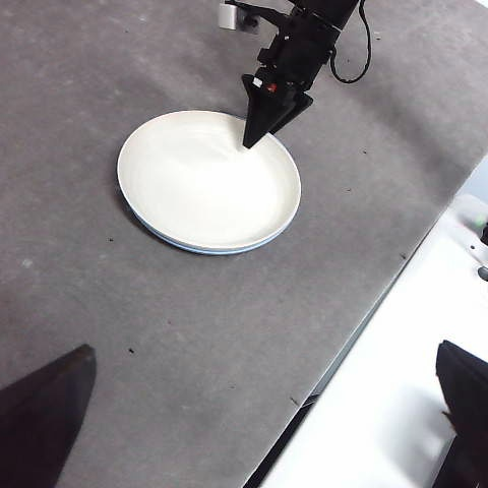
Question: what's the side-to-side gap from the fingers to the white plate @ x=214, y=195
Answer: 62 mm to the left

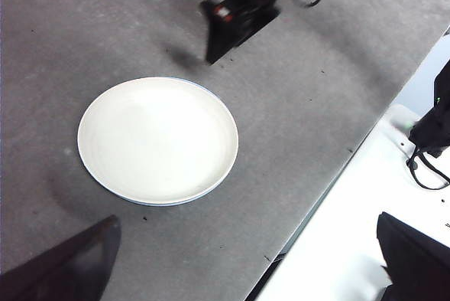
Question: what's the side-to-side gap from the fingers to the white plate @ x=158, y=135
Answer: 128 mm to the left

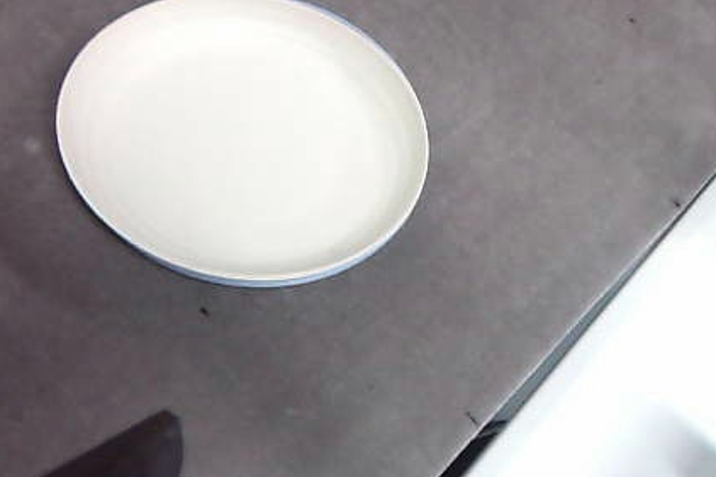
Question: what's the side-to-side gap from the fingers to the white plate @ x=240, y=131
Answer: 138 mm to the left

